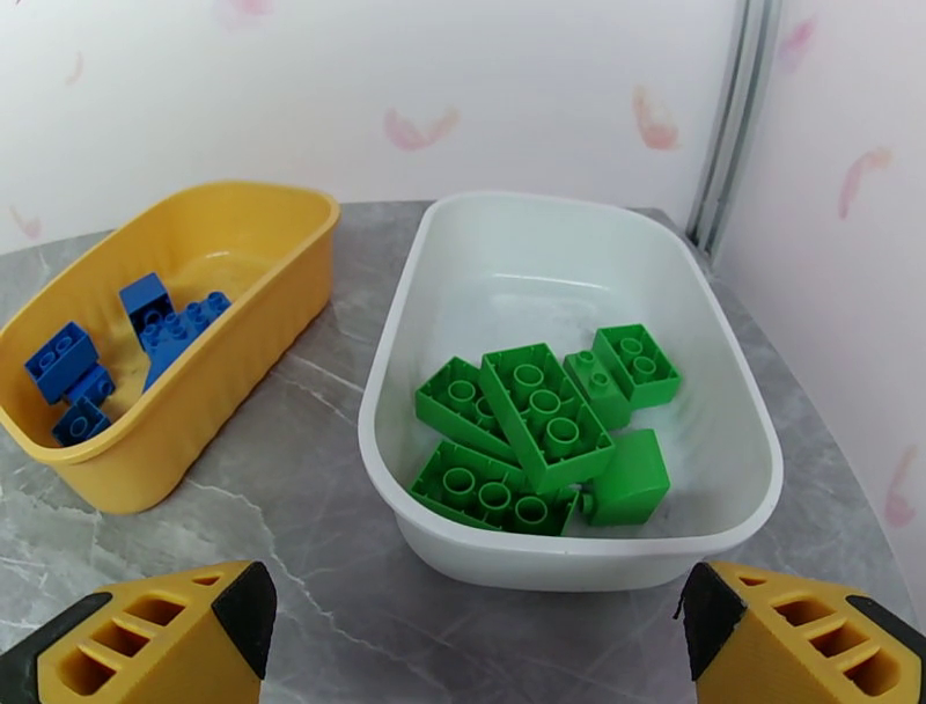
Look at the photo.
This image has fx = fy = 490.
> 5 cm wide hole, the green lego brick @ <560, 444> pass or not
Yes.
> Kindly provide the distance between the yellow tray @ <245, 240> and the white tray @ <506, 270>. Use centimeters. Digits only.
19.5
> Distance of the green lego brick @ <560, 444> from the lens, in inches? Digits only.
7.1
